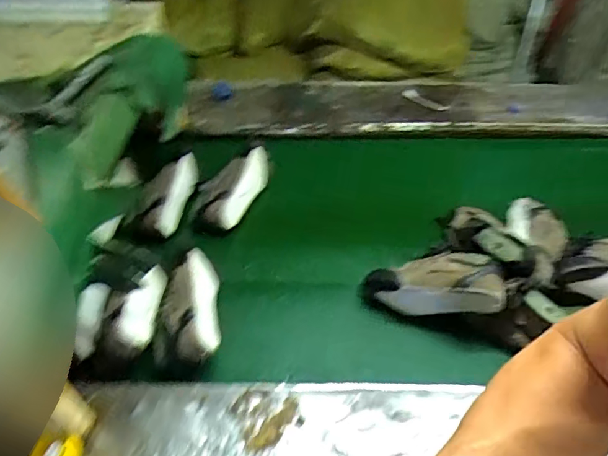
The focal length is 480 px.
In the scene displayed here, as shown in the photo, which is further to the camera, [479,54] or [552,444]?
[479,54]

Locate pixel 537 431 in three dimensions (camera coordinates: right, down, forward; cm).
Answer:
(16.4, 14.3, 33.6)

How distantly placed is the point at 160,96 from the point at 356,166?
53.4 cm

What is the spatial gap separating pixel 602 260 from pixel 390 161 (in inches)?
20.69

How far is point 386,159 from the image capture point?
1237mm

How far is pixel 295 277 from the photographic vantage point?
1.02 meters

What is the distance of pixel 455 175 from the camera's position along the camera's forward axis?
1303 mm

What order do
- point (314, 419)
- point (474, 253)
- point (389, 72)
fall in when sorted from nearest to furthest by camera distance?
1. point (314, 419)
2. point (474, 253)
3. point (389, 72)

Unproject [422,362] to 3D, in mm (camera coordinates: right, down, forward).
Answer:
(239, 270, 961)

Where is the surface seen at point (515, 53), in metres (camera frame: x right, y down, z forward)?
(0.930, -0.766, 2.097)

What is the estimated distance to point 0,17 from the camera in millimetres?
1028

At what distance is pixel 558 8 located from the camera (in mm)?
1974

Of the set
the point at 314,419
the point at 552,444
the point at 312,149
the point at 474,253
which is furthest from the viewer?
the point at 312,149

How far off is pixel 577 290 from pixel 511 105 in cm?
63.2

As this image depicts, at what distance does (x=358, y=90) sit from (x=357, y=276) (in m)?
0.60

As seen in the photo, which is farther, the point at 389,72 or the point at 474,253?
the point at 389,72

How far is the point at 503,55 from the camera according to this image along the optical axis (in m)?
2.10

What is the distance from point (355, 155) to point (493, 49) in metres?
1.22

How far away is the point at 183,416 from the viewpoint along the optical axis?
0.79 metres

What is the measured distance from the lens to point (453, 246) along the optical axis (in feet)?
3.22

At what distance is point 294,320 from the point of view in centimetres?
98.4

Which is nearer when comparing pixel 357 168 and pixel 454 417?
pixel 454 417

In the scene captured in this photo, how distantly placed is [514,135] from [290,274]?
2.519 ft
